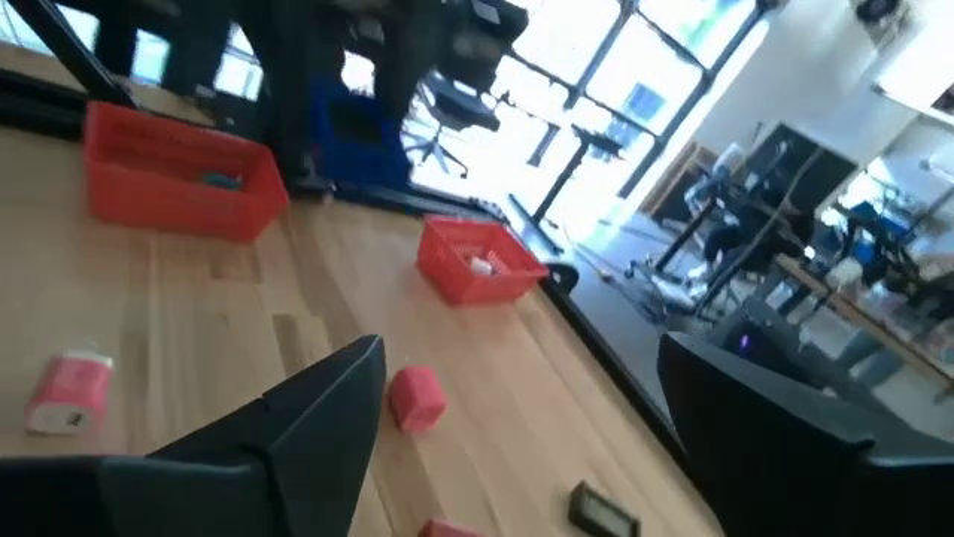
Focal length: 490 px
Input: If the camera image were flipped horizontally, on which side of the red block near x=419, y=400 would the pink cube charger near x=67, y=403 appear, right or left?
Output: Right
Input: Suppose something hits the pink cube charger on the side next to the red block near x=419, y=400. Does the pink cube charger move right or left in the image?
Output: Left
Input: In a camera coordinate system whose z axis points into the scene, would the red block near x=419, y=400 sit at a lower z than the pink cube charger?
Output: No
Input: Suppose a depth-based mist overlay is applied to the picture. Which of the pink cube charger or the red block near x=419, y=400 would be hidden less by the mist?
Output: The pink cube charger
